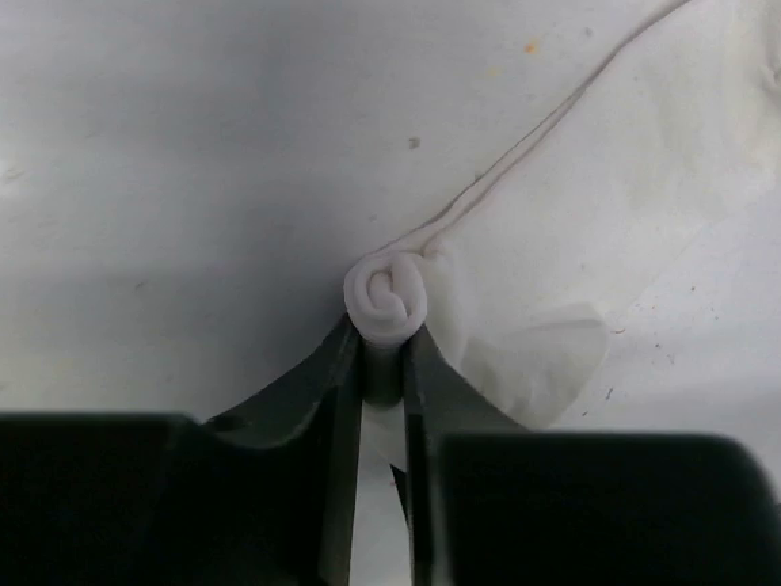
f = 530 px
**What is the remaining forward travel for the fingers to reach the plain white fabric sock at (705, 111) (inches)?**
3.2

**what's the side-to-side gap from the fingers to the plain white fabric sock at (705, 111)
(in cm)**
11.1 right

